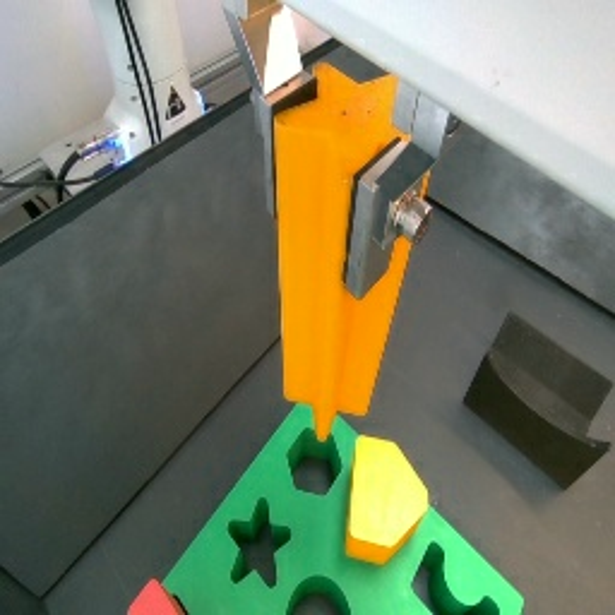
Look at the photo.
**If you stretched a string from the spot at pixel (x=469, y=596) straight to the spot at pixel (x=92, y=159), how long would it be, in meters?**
roughly 0.659 meters

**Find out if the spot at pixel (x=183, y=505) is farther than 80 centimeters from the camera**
No

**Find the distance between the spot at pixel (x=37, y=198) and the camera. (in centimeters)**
I'd estimate 68.3 centimeters.

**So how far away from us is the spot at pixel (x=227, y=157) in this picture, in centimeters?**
Roughly 45.1 centimeters.

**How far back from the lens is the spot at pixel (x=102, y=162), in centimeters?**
The spot at pixel (x=102, y=162) sits about 59.5 centimeters away.

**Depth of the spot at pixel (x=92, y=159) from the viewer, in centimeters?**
Looks like 59.7 centimeters.

